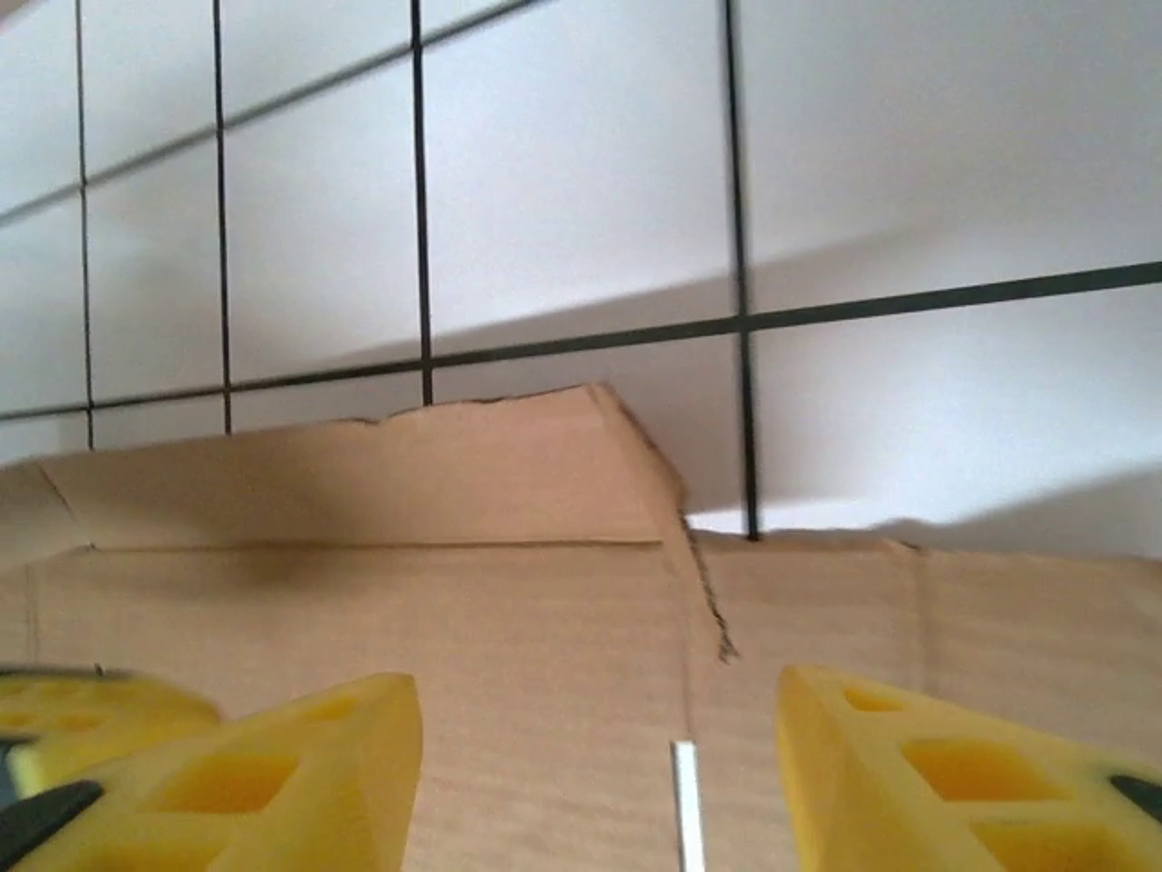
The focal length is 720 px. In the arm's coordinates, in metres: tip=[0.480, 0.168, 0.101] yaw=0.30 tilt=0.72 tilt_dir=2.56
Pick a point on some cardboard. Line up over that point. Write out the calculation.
Cardboard: at (498, 553)
Where the gripper would land: (776, 608)
Gap right in the image: about -0.079 m
Gap up in the image: about 0.011 m
Image right, in the arm's axes = (cos(yaw), sin(yaw)) = (cos(0.30), sin(0.30)) = (0.955, 0.296)
Image up, in the arm's axes = (-sin(yaw), cos(yaw)) = (-0.296, 0.955)
Move = gap right * image right + gap up * image up = -0.079 * (0.955, 0.296) + 0.011 * (-0.296, 0.955) = (-0.079, -0.013) m
Target = tip + move = (0.480, 0.168) + (-0.079, -0.013) = (0.401, 0.155) m
Length of the move = sqrt((-0.079)^2 + (-0.013)^2) = 0.080 m
Lined up before the move (within 0.02 m)? 0.080 >= 0.02, so no
